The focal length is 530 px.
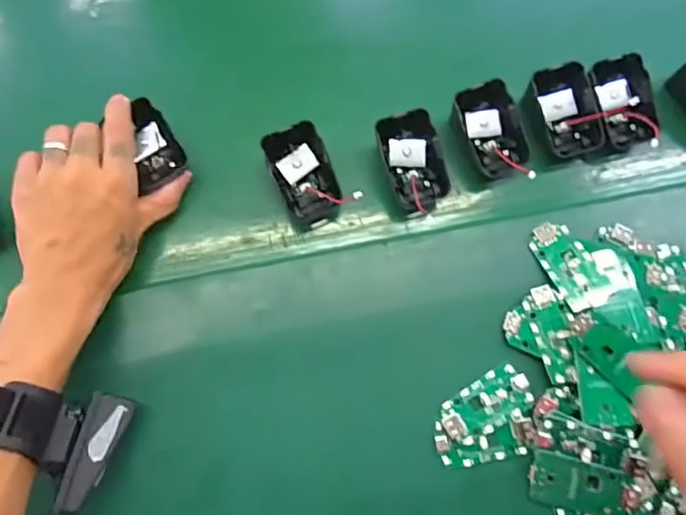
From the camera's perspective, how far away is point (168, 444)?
365mm

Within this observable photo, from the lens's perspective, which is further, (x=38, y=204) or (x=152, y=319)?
(x=152, y=319)

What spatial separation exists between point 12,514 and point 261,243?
22.0 centimetres

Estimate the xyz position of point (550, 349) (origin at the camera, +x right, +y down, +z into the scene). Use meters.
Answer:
(0.140, 0.061, 0.380)

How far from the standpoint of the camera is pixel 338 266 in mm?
394

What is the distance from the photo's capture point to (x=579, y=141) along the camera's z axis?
42.4cm

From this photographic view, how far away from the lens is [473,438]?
37.1 centimetres

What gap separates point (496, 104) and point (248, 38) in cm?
48.5

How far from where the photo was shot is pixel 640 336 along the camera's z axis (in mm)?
372

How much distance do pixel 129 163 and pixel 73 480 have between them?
19.9 cm

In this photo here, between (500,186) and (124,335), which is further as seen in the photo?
(500,186)

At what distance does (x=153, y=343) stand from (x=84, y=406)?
5.7 centimetres

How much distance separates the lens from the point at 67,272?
0.339 m

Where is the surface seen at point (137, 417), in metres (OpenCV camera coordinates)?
(-0.137, 0.105, 0.358)

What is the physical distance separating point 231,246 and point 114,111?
0.428 feet

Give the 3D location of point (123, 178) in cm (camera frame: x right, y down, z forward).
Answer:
(-15.0, -5.4, 35.2)

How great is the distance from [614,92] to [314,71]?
1.680ft

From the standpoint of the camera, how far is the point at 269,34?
0.764 meters

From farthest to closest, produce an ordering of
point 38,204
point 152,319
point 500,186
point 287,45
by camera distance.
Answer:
point 287,45, point 500,186, point 152,319, point 38,204

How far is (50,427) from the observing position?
1.019 ft

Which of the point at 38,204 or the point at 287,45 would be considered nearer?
the point at 38,204

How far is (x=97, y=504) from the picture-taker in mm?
337

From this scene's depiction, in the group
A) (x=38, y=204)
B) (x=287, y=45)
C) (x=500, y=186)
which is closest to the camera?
(x=38, y=204)
